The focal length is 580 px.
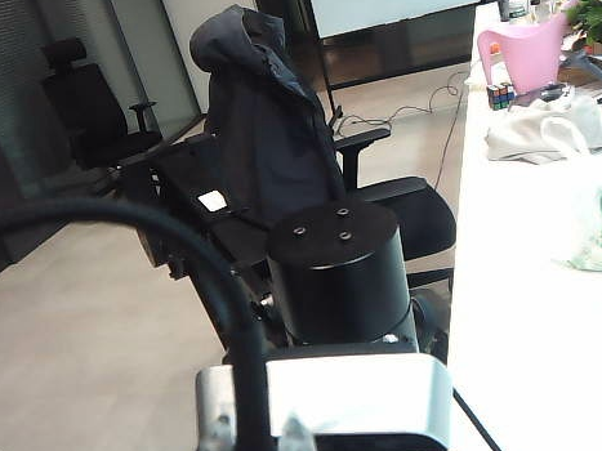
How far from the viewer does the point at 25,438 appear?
2.184 meters

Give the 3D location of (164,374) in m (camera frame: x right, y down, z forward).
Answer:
(-0.526, 0.572, 2.307)

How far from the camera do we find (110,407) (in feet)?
7.258

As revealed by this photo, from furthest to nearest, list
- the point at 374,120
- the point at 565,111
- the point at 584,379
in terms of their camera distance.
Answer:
the point at 374,120 → the point at 565,111 → the point at 584,379

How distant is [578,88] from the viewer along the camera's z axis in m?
1.391

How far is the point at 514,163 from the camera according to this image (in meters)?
1.203

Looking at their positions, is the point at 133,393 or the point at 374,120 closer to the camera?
the point at 133,393

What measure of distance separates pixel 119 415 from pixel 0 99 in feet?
8.385

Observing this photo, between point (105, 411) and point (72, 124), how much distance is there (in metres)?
2.472

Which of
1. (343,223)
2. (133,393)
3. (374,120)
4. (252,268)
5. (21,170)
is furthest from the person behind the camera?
(374,120)

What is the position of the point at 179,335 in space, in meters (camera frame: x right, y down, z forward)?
(-0.513, 0.465, 2.521)

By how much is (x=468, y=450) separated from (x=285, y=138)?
3.629 feet

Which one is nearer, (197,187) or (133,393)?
(197,187)

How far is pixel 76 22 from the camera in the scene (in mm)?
4433

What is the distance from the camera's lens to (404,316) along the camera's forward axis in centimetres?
27.4

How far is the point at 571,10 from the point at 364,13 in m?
2.689

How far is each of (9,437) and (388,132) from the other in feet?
5.835

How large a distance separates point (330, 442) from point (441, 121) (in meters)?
3.981

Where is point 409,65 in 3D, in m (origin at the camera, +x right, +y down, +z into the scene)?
(0.918, -1.361, 4.901)

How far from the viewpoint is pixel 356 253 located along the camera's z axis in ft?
0.821

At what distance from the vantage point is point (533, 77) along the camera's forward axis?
4.742 ft

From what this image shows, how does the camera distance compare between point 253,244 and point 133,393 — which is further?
point 133,393

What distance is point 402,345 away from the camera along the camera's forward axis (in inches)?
6.80
